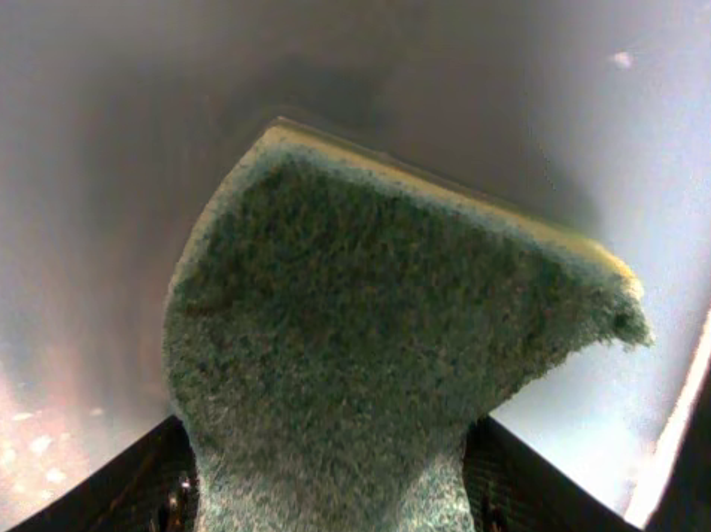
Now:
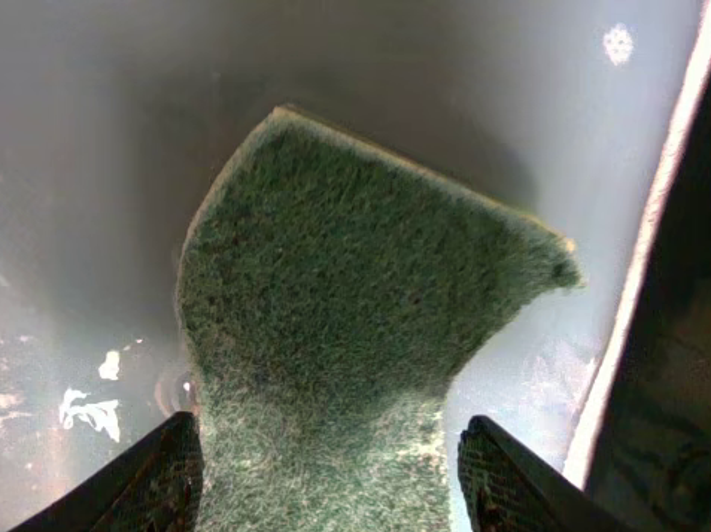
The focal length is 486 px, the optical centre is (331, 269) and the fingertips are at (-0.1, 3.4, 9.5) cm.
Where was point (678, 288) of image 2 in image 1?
out of view
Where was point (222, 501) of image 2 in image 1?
out of view
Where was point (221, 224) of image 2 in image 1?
[207, 282]
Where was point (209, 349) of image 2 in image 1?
[205, 421]
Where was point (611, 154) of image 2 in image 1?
[696, 166]
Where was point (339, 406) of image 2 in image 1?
[363, 487]
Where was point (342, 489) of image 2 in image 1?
out of view
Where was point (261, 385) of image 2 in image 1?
[269, 461]
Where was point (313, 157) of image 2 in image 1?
[320, 196]
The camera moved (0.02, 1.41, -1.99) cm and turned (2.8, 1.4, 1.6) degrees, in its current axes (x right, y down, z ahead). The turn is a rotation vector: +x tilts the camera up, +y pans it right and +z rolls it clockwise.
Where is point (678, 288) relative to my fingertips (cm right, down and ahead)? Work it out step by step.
Match in image 1: out of view, so can't triangulate
Depth by eye ≈ 10.8 cm
Right of the camera = (x − centre x) × depth ÷ focal length = (678 − 331) × 10.8 ÷ 486 = 7.7 cm
Down from the camera = (y − centre y) × depth ÷ focal length = (288 − 269) × 10.8 ÷ 486 = 0.4 cm
From the fingertips = (right, down, depth) − fingertips = (7.7, 0.4, 10.8) − (-0.1, 3.4, 9.5) = (7.8, -3.0, 1.3) cm
If I closed now, would that point be between the fingertips? no
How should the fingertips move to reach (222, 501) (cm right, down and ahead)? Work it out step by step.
Match in image 1: out of view, so can't triangulate
Depth by eye ≈ 11.1 cm
Right of the camera = (x − centre x) × depth ÷ focal length = (222 − 331) × 11.1 ÷ 486 = -2.5 cm
Down from the camera = (y − centre y) × depth ÷ focal length = (501 − 269) × 11.1 ÷ 486 = 5.3 cm
From the fingertips = (right, down, depth) − fingertips = (-2.5, 5.3, 11.1) − (-0.1, 3.4, 9.5) = (-2.4, 1.9, 1.6) cm
If I closed now, would that point be between the fingertips? no
